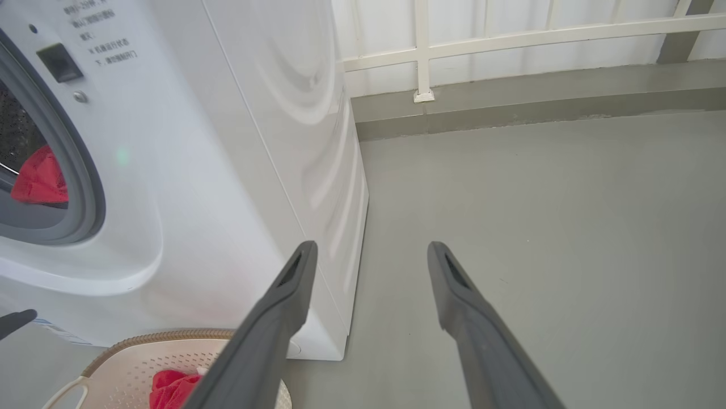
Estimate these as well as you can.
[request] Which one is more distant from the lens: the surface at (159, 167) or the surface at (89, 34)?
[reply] surface at (159, 167)
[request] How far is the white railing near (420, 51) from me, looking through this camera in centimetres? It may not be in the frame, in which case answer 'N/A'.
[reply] 88.8
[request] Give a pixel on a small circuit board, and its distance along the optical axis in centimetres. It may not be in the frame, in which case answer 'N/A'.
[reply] N/A
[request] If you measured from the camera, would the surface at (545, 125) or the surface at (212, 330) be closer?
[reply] surface at (212, 330)
